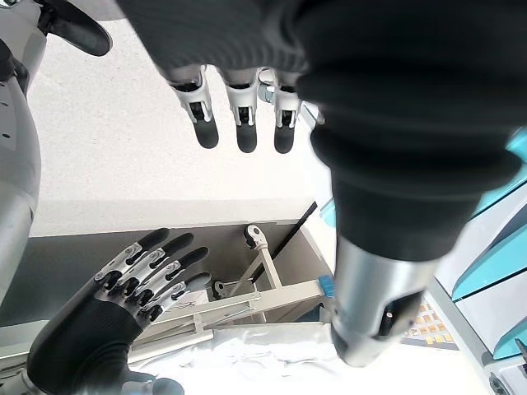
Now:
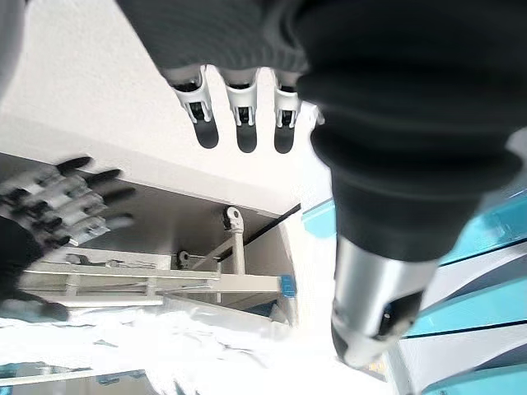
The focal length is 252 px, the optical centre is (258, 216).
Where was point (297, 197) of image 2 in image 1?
[311, 196]
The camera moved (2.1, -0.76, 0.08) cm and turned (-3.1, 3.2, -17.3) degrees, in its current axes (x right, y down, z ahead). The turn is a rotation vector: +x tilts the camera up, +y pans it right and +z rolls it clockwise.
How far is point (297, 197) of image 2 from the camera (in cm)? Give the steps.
In image 1: (311, 196)
Lens distortion: small
Without the rotation = (311, 196) rotated by (3.1, -3.2, 17.3) degrees = (302, 197)
Parallax in x = 302 − 297 = 5 px, too small to triangulate
Depth by eye ≈ 151.6 cm
